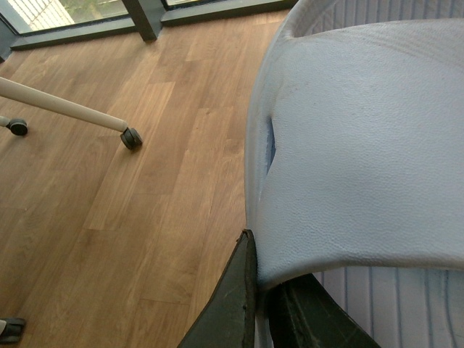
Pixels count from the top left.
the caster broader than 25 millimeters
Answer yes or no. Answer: Yes.
